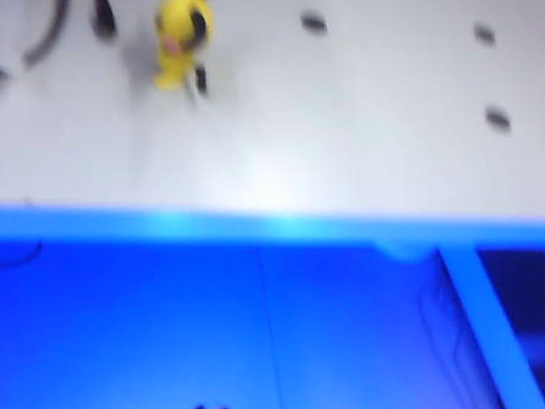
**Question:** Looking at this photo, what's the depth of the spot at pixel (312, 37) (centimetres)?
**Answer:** 36.5 cm.

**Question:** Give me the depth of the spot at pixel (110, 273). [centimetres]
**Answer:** 102.9 cm.

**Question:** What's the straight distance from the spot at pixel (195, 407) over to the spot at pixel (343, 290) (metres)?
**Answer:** 0.393 m.

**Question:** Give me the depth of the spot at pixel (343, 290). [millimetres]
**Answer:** 1154 mm.

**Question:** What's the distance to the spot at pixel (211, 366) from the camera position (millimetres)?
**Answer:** 978 mm.

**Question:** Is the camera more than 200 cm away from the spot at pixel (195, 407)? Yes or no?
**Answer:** No.

